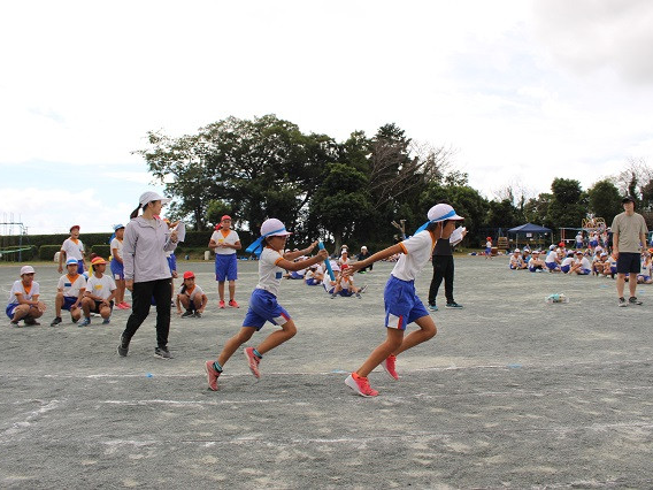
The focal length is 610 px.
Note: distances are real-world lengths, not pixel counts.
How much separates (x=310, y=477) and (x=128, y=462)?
1.24m

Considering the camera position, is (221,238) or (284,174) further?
(284,174)

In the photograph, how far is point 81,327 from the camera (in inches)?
417

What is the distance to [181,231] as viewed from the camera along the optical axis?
27.9 ft

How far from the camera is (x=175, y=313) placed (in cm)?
1235

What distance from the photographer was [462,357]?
296 inches

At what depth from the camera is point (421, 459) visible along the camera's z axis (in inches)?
157

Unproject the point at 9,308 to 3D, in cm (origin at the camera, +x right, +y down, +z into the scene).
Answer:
(-573, 115, 1118)

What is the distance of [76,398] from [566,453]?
429cm

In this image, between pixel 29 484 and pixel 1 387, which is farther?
pixel 1 387

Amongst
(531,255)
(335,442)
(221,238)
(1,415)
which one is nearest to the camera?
(335,442)

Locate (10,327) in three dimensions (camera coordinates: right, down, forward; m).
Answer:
(-5.50, 1.43, 10.79)

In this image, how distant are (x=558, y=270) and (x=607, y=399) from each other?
20992 mm

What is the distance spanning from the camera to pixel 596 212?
2312 inches

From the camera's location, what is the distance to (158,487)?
363 centimetres

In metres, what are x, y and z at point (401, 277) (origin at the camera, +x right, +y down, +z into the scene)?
(0.74, 0.32, 6.00)

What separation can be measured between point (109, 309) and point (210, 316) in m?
1.82

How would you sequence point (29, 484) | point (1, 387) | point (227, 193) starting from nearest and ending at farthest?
point (29, 484) < point (1, 387) < point (227, 193)

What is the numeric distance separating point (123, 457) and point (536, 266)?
24022mm

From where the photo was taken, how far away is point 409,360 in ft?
24.2

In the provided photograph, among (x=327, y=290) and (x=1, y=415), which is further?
(x=327, y=290)

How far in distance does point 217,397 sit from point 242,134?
49719 mm

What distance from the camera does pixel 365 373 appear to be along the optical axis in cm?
577
